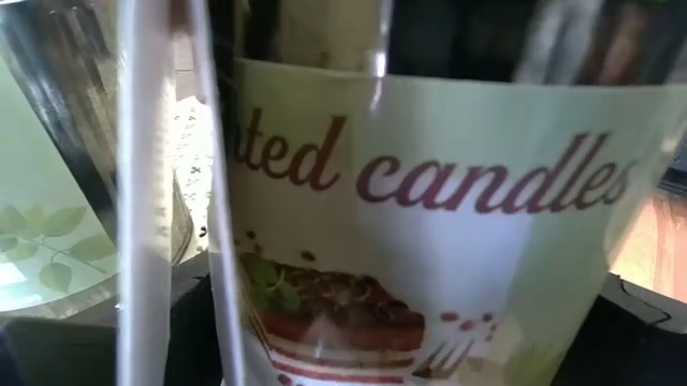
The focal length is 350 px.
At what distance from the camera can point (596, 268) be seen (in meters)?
0.06

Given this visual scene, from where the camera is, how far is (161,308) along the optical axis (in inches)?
2.44

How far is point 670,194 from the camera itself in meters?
0.43

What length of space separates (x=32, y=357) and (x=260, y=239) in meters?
0.03

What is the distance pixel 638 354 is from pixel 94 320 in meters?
0.09

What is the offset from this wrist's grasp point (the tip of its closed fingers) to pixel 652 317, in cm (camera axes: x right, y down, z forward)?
(4.2, 0.2, -5.1)

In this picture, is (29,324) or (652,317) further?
(652,317)

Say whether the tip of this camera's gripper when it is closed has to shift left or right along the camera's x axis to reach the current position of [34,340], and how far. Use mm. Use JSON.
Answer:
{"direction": "left", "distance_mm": 45}

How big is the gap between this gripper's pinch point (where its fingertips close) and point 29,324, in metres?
0.09

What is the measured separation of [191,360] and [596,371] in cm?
8.0

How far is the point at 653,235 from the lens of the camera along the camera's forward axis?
36.9 cm

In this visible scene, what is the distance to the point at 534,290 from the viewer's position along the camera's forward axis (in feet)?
0.19

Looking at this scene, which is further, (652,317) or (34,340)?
(652,317)

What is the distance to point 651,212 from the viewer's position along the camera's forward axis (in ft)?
1.31

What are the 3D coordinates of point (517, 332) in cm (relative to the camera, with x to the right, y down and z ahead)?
(3.1, 2.4, 6.2)

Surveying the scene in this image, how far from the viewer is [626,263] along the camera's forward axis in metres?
0.34

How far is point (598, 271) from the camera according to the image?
6.1 cm

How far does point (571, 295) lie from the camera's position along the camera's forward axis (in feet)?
0.20

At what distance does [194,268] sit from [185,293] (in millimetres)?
12

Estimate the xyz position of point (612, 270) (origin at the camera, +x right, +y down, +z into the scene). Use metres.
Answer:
(0.255, 0.072, 0.329)

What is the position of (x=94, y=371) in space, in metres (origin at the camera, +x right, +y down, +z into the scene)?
(-0.034, 0.024, 0.046)
